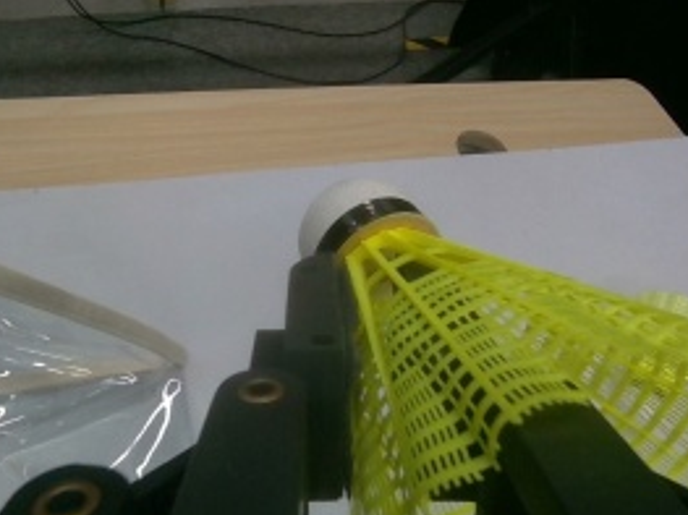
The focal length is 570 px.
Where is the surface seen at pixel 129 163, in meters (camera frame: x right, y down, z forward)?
(-0.152, -0.067, 0.393)

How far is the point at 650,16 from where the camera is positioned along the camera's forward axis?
4.174 ft

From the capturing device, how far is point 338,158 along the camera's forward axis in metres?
0.45

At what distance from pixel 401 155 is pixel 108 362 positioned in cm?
28.8

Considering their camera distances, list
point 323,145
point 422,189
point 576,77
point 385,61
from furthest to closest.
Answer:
point 385,61
point 576,77
point 323,145
point 422,189

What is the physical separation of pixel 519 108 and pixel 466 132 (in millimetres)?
76

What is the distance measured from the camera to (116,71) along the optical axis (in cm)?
133.8

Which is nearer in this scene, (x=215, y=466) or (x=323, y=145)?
(x=215, y=466)

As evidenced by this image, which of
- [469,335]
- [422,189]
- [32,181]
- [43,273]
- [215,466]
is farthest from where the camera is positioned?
[422,189]

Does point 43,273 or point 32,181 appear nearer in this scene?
point 43,273

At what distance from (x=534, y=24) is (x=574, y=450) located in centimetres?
163.8

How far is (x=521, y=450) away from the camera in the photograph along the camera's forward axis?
0.210ft

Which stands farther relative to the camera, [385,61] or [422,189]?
[385,61]

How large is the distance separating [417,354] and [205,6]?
1677 mm

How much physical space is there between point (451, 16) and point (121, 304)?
1.80 metres

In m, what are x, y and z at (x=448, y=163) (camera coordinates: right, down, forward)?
(0.081, -0.074, 0.450)

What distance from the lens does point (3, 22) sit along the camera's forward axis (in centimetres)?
131.9

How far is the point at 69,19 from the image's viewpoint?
138.2 cm

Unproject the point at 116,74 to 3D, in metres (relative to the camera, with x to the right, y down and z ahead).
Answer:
(-0.549, -0.441, 1.335)

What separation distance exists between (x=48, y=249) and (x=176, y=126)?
0.15 m

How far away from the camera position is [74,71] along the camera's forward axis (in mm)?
1301

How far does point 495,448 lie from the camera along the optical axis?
0.225 ft

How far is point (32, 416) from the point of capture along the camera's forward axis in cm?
26.7
